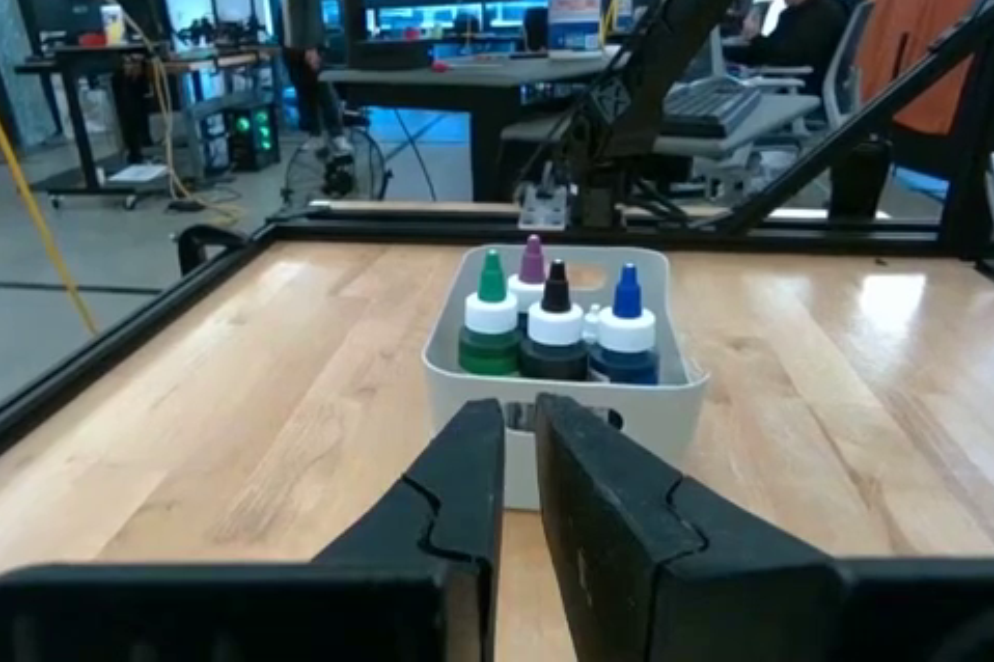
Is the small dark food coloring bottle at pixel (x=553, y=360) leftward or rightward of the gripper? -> right
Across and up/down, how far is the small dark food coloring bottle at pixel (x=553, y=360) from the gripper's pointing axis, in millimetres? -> right by 41 millimetres, then down by 89 millimetres
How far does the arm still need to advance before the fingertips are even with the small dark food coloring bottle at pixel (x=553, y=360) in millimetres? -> roughly 207 millimetres
